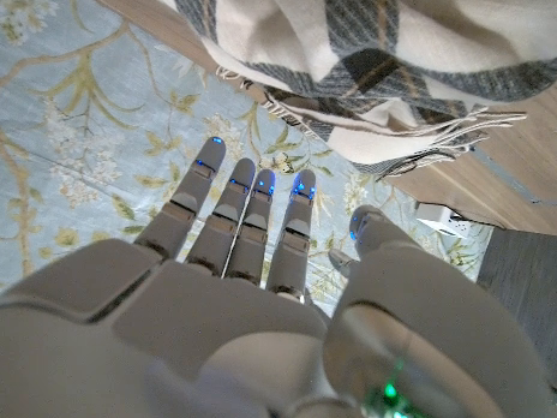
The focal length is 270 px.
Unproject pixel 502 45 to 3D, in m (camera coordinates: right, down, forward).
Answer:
(0.139, -0.094, 0.176)

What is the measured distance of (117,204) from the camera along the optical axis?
0.45 meters

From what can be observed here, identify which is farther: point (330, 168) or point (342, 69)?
point (330, 168)

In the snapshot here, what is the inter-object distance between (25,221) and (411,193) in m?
0.84

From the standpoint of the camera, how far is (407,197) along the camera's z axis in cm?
77.2

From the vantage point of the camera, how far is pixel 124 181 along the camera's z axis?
1.472 feet

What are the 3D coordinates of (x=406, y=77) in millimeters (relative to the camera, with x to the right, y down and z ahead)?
(94, -90, 205)

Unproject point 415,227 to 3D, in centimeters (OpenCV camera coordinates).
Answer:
(39.6, 5.1, 79.6)

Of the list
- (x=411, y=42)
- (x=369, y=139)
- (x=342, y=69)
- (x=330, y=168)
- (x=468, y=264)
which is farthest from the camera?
(x=468, y=264)

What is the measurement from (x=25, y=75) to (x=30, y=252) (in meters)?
0.25

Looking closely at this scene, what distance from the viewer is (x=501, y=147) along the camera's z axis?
1.279ft

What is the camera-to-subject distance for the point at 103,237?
44.0 centimetres

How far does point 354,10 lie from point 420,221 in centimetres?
75.6

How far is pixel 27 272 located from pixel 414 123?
0.58 meters

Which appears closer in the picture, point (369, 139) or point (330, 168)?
point (369, 139)

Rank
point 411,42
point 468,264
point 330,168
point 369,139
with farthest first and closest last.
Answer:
point 468,264, point 330,168, point 369,139, point 411,42

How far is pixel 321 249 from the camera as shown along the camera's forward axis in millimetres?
647

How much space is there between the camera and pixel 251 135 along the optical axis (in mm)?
548

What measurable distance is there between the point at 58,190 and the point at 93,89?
0.526ft

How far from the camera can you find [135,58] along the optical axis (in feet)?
1.46

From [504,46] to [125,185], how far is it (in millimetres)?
493

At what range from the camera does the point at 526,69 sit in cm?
18.2

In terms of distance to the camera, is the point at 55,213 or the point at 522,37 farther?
the point at 55,213
